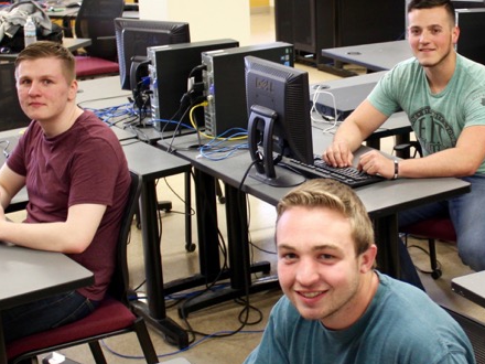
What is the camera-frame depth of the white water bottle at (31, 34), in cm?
576.2
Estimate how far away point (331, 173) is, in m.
3.553
